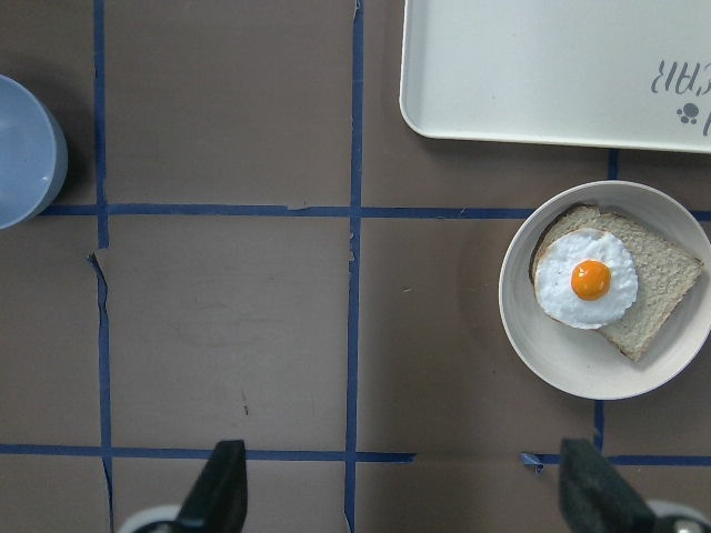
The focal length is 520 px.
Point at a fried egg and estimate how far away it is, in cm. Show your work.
Position in the image: (586, 274)
Edge pixels: (534, 278), (637, 278)
Span in the image = 637 - 534 = 103 px
True span ~ 9.0 cm
Distance from the camera = focal length * true span / span in the image = 520 * 9.0 / 103 = 45.4 cm
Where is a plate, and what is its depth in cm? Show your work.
Position in the image: (576, 360)
Edge pixels: (604, 181), (604, 399)
Span in the image = 399 - 181 = 218 px
True span ~ 20.0 cm
Distance from the camera = focal length * true span / span in the image = 520 * 20.0 / 218 = 47.7 cm
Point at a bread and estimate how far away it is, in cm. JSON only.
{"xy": [668, 271], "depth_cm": 46.5}
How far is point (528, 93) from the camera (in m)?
0.477
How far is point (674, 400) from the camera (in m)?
0.497
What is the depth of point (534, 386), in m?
0.497
